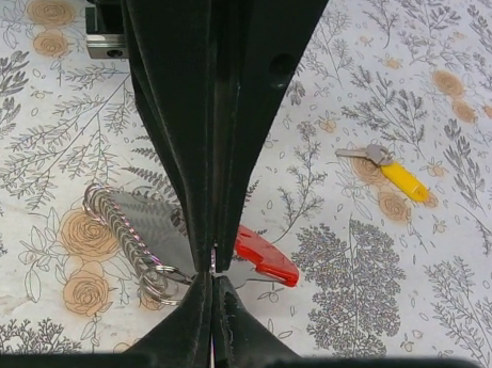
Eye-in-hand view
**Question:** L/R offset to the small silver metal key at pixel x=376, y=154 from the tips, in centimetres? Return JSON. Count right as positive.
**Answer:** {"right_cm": 13.9}

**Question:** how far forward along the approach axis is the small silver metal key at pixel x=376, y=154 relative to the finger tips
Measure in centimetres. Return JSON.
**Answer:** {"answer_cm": 20.3}

